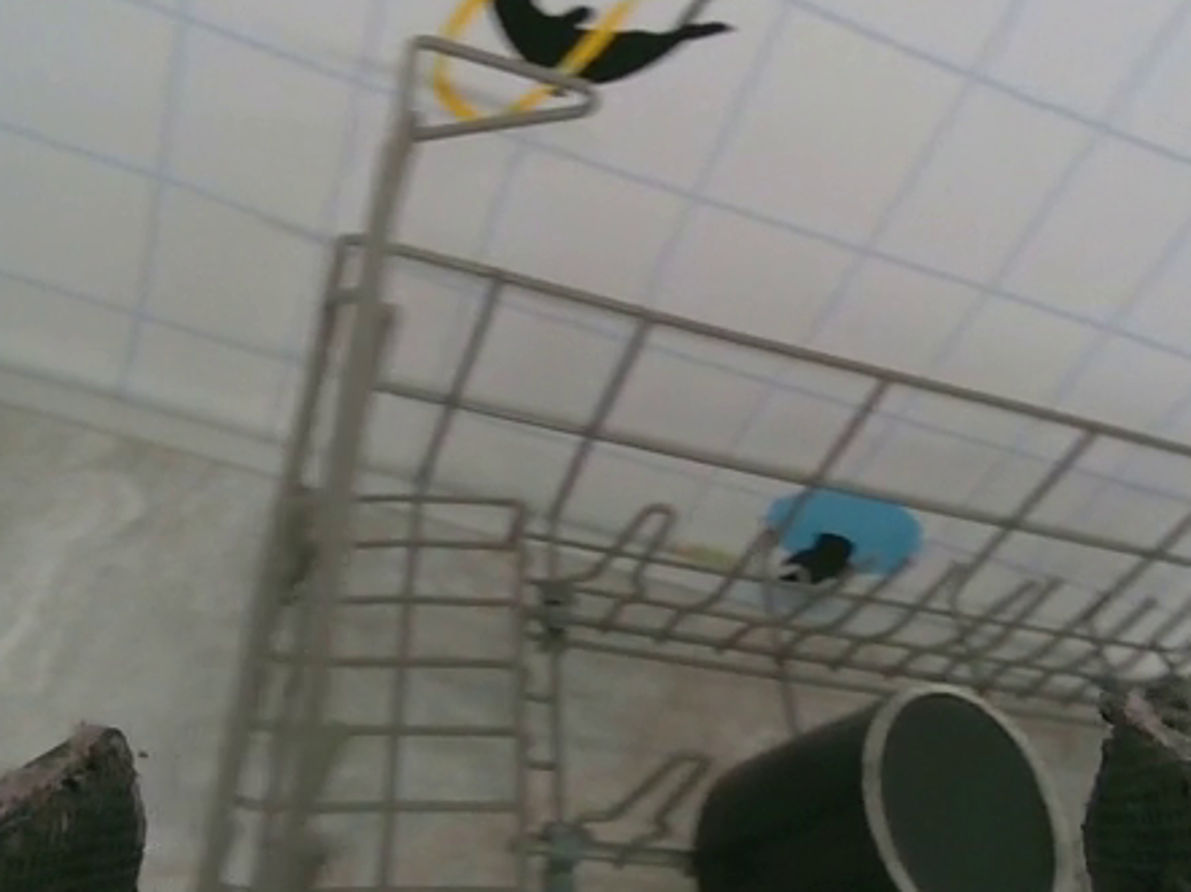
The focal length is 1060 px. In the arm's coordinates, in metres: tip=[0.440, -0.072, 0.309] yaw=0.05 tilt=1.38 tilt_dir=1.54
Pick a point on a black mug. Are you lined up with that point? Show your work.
Black mug: at (877, 844)
Spot straight below the gripper: below the picture
Gap right in the picture ≈ 0.137 m
Gap up in the picture ≈ 0.098 m
Picture right, in the arm's axes = (cos(yaw), sin(yaw)) = (cos(0.05), sin(0.05)) = (0.999, 0.050)
Picture up, in the arm's axes = (-sin(yaw), cos(yaw)) = (-0.050, 0.999)
Move = gap right · picture right + gap up · picture up = 0.137 · (0.999, 0.050) + 0.098 · (-0.050, 0.999) = (0.132, 0.105) m
New position = tip + move = (0.440, -0.072) + (0.132, 0.105) = (0.572, 0.033) m
Length of the move = √(0.132² + 0.105²) = 0.169 m
Lined up (within 0.02 m)? 0.169 ≥ 0.02, so no
